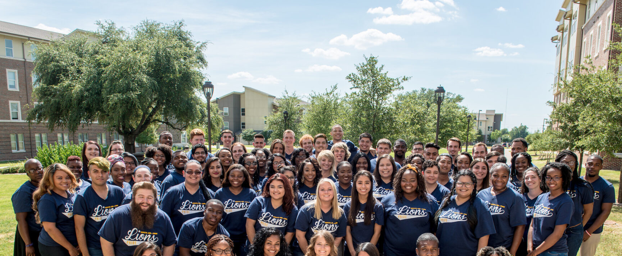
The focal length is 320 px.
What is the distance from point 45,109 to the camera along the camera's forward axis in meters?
21.3

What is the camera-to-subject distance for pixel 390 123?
553 inches

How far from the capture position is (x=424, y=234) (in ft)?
11.6

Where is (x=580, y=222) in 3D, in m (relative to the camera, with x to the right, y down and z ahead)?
(3.63, 1.27, 4.27)

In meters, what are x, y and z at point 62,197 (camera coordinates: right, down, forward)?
(-3.04, 0.84, 3.97)

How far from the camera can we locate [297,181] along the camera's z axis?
16.3 ft

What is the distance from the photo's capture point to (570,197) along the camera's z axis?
4.11 meters

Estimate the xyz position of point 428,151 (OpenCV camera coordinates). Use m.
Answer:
(2.34, 0.47, 6.35)

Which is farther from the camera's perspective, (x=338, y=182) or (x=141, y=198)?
(x=338, y=182)

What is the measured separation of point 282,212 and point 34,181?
11.2ft

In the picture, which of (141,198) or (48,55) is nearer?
(141,198)

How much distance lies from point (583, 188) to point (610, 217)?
613cm

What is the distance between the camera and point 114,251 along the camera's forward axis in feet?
11.7

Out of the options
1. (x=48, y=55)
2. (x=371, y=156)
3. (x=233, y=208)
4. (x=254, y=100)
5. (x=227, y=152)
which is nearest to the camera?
(x=233, y=208)

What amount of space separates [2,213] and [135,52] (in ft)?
41.5

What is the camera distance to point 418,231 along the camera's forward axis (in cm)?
387

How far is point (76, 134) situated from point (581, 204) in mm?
44124

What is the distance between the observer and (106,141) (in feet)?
133

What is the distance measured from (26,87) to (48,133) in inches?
197

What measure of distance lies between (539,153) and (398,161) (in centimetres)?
4764

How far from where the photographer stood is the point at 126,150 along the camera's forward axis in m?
23.6

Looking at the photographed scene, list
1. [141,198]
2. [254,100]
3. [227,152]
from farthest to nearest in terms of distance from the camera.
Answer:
[254,100], [227,152], [141,198]

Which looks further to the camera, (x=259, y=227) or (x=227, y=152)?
(x=227, y=152)
